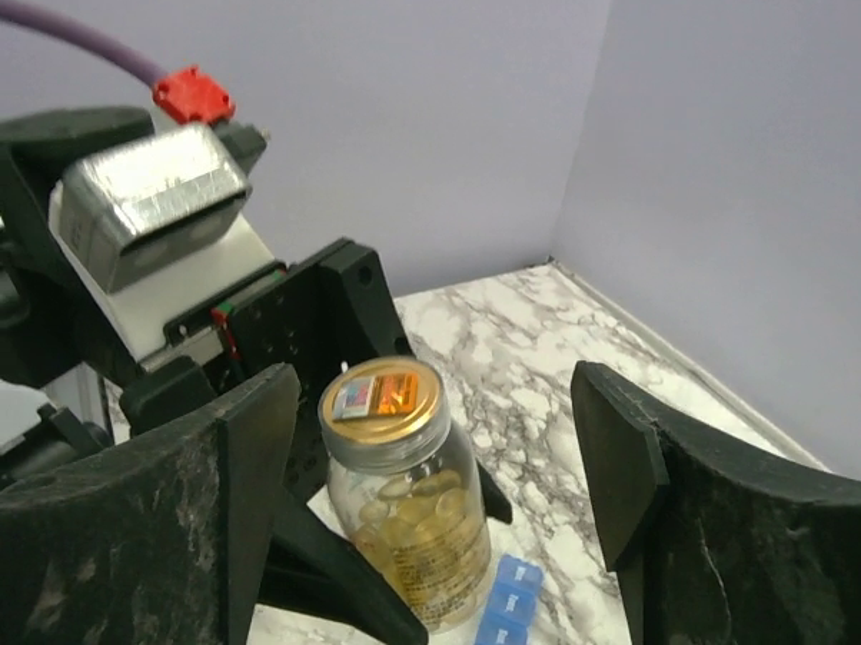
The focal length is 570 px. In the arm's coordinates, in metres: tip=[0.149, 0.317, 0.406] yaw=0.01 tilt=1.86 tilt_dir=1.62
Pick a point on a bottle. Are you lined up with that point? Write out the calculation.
Bottle: at (405, 494)
Spot straight below the gripper: (423, 439)
Error right in the image ≈ -0.003 m
Error up in the image ≈ -0.007 m
Image right, in the arm's axes = (cos(yaw), sin(yaw)) = (cos(0.01), sin(0.01)) = (1.000, 0.010)
Image up, in the arm's axes = (-sin(yaw), cos(yaw)) = (-0.010, 1.000)
Move = error right × image right + error up × image up = -0.003 × (1.000, 0.010) + (-0.007) × (-0.010, 1.000) = (-0.003, -0.007) m
Target = tip + move = (0.149, 0.317) + (-0.003, -0.007) = (0.146, 0.310) m
Distance to move = √((-0.003)² + (-0.007)²) = 0.008 m
Lined up (within 0.02 m)? 0.008 < 0.02, so yes
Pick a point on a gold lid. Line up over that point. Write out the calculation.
Gold lid: at (415, 383)
Spot straight below the gripper: (423, 439)
Error right in the image ≈ -0.004 m
Error up in the image ≈ 0.019 m
Image right, in the arm's axes = (cos(yaw), sin(yaw)) = (cos(0.01), sin(0.01)) = (1.000, 0.010)
Image up, in the arm's axes = (-sin(yaw), cos(yaw)) = (-0.010, 1.000)
Move = error right × image right + error up × image up = -0.004 × (1.000, 0.010) + 0.019 × (-0.010, 1.000) = (-0.004, 0.019) m
Target = tip + move = (0.149, 0.317) + (-0.004, 0.019) = (0.145, 0.336) m
Distance to move = √((-0.004)² + 0.019²) = 0.019 m
Lined up before the move (within 0.02 m)? 0.019 < 0.02, so yes
